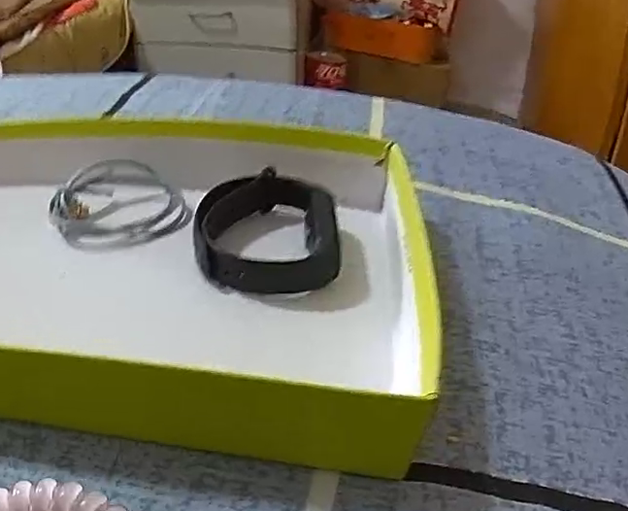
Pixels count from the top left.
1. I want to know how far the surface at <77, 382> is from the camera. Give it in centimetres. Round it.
14
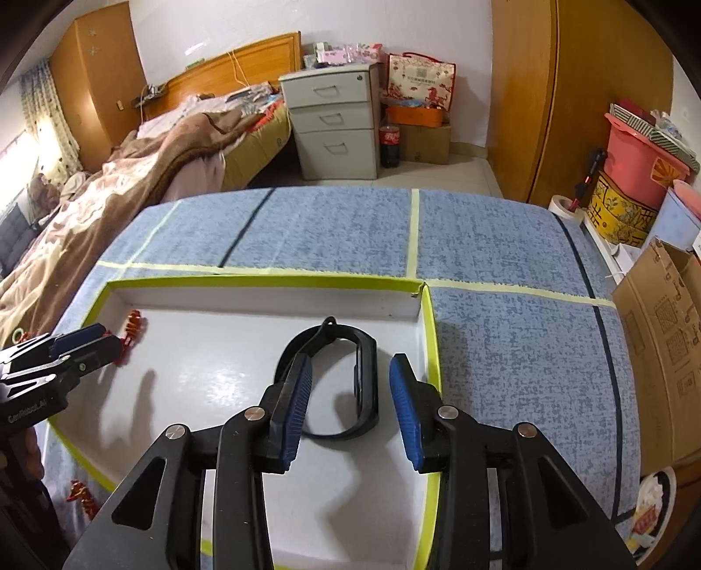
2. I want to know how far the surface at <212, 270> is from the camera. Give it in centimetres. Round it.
21
